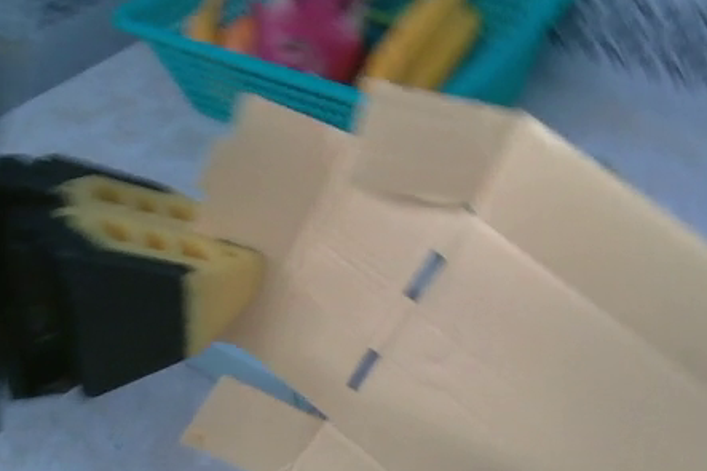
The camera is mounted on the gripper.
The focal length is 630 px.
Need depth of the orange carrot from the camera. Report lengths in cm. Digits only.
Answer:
60.4
